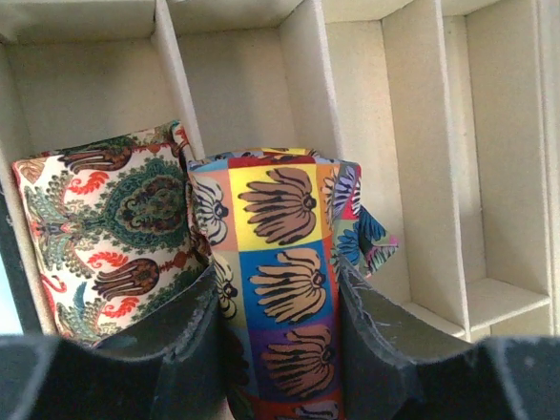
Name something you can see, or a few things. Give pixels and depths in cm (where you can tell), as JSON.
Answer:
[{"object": "paisley coil", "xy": [108, 232], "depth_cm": 11.7}, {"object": "box", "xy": [419, 126], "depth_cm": 20.6}, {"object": "rolled tie", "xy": [280, 236]}]

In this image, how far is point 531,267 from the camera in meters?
0.230

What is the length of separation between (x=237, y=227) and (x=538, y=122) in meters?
0.190

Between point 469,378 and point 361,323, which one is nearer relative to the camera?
point 469,378

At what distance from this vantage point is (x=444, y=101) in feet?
0.613

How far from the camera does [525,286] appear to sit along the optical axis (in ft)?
0.770

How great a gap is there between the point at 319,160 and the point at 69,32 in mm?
120

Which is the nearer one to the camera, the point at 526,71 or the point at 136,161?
the point at 136,161

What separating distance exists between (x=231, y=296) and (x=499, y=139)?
0.201m

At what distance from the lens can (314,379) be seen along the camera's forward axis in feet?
0.339

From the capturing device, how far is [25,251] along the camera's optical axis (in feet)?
0.441

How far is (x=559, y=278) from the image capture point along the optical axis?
22.1 centimetres

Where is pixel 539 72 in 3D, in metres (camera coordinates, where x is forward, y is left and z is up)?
(0.207, -0.134, 0.071)

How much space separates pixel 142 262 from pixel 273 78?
121 millimetres

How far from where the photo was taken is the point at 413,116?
0.209 meters

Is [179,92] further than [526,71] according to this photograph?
No

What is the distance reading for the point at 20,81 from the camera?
17.1 centimetres

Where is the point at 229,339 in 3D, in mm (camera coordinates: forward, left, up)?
(74, 9, -23)
